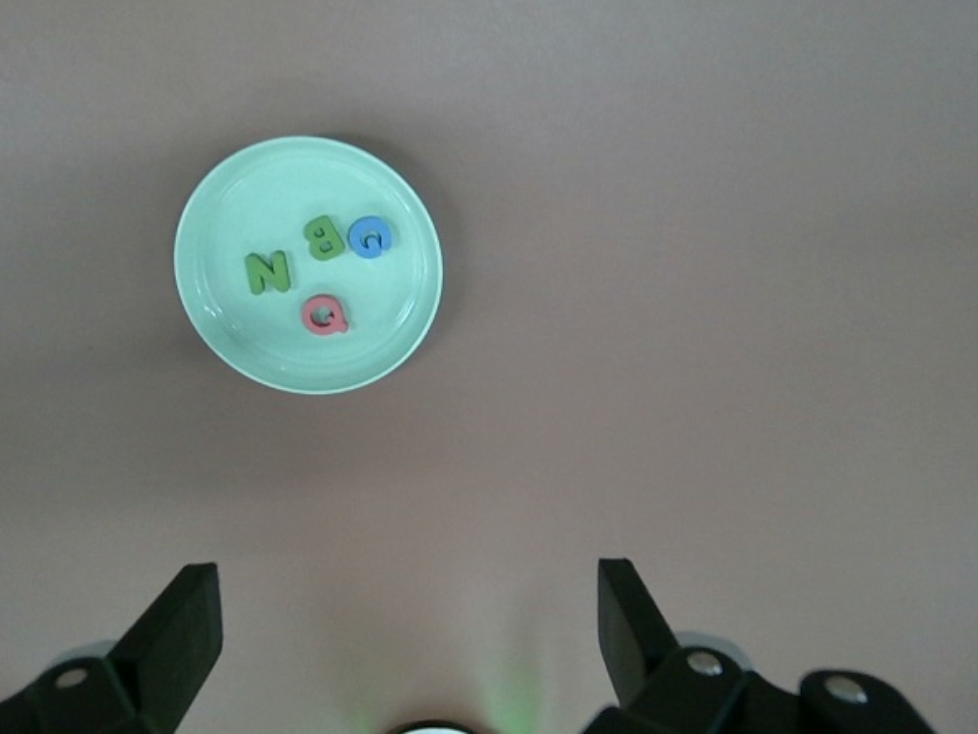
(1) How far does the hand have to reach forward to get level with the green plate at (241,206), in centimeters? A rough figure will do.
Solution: 33 cm
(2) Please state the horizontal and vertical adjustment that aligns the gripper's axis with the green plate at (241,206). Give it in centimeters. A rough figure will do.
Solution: Left 14 cm, then up 12 cm
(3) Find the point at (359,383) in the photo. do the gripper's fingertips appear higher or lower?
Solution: Lower
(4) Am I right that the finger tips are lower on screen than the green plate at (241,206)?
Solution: Yes
